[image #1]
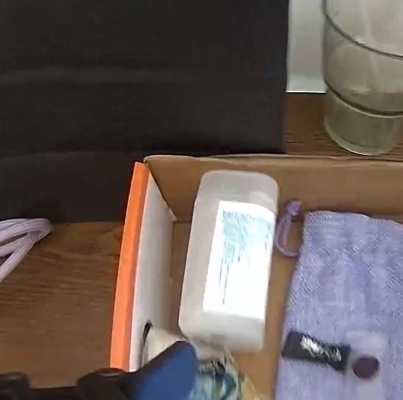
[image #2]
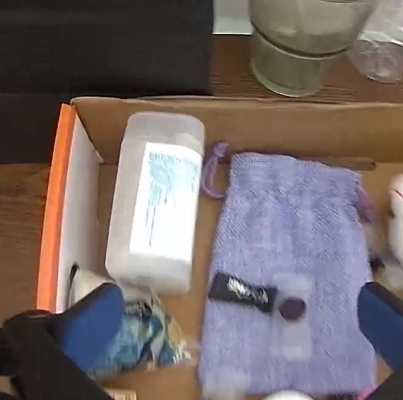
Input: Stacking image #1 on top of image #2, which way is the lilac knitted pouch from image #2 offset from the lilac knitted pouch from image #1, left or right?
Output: left
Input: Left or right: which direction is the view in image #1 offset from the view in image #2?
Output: left
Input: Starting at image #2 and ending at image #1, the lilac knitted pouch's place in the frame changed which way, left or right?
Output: right
